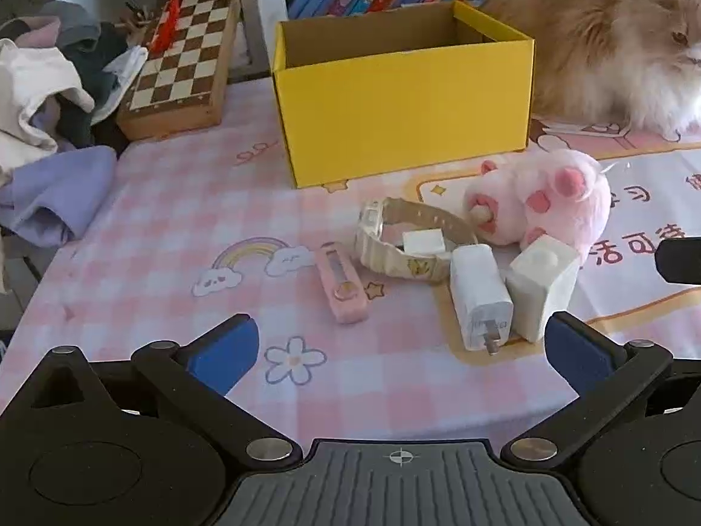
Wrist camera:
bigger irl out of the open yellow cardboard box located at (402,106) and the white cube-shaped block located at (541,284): the open yellow cardboard box
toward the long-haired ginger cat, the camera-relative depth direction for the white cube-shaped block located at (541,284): farther
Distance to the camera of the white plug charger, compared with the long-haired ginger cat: closer.
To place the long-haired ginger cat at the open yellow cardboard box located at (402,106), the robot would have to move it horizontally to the left in the image.
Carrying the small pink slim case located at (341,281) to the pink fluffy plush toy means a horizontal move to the right in the frame.
